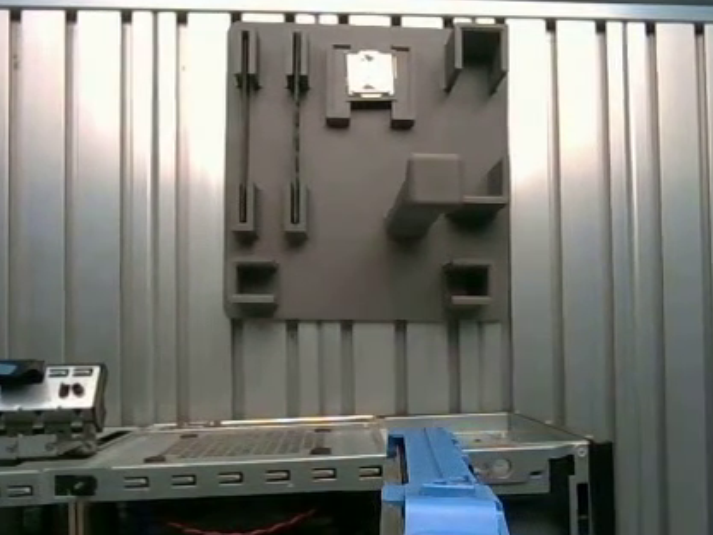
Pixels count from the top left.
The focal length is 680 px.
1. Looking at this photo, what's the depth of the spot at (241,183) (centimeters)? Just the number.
47.9
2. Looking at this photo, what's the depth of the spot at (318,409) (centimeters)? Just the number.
48.8
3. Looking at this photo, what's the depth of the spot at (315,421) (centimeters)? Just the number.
47.3
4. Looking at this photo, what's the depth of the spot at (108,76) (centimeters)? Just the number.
51.3
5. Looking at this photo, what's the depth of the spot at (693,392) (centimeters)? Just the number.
49.9
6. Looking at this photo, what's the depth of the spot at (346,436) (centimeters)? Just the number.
38.5
